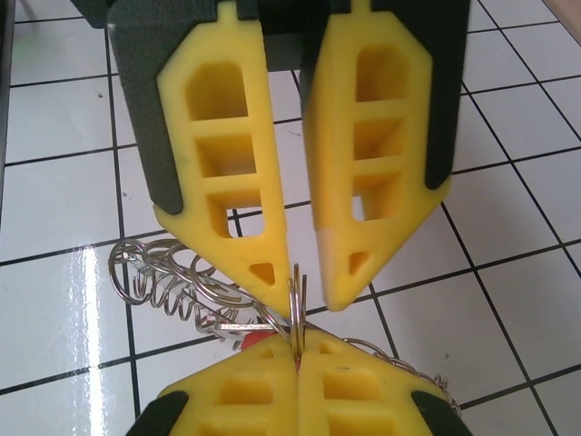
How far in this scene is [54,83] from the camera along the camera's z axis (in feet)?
1.235

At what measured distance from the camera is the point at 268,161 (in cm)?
7.0

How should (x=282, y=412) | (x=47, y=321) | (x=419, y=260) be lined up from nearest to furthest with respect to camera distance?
1. (x=282, y=412)
2. (x=47, y=321)
3. (x=419, y=260)

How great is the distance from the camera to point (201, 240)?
7.4cm

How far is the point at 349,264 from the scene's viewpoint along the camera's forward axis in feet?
0.267

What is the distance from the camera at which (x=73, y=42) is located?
1.326ft

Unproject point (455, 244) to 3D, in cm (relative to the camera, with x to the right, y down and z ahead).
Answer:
(15.5, 2.2, 33.6)

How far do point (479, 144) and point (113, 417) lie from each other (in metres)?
0.425

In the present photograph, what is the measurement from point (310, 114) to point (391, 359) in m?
0.243

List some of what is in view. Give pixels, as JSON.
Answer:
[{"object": "keyring", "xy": [172, 282]}]

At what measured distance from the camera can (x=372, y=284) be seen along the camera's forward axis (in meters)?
0.312

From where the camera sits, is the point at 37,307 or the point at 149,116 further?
the point at 37,307

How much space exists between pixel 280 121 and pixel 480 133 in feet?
0.735

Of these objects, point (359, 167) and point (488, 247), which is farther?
point (488, 247)

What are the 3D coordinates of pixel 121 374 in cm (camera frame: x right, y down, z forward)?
(-12.6, 11.4, 26.5)

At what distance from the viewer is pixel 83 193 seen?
32.5cm

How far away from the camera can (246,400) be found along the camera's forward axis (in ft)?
0.238

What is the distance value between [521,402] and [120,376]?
0.311 meters
